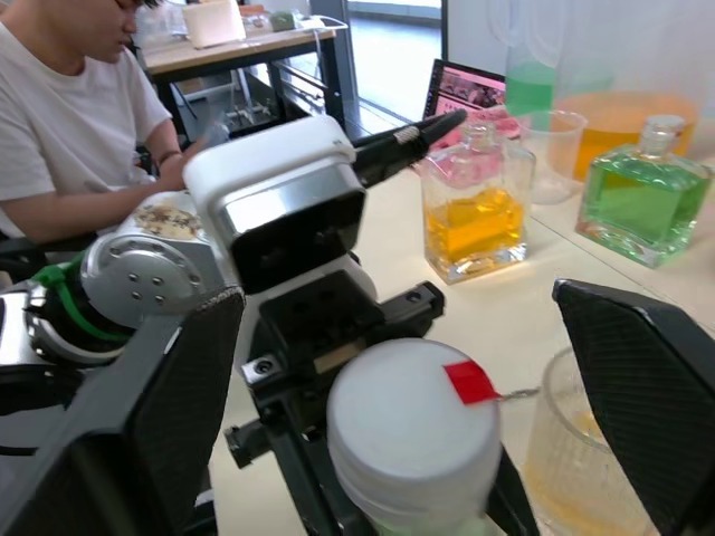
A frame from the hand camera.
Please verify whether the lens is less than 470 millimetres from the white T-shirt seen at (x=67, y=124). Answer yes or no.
No
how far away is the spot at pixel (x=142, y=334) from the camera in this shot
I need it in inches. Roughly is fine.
3 inches
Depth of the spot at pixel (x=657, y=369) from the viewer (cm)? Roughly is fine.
7 centimetres
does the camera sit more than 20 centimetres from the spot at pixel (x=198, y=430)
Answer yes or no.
No
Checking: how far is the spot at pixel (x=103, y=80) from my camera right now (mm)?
888 millimetres
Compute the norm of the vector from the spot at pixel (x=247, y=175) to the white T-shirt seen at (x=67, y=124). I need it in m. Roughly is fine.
0.94 metres
